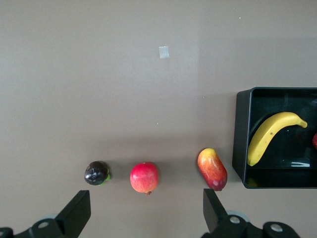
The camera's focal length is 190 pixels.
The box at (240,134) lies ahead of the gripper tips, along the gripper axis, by 327 millimeters.
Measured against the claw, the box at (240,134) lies right.
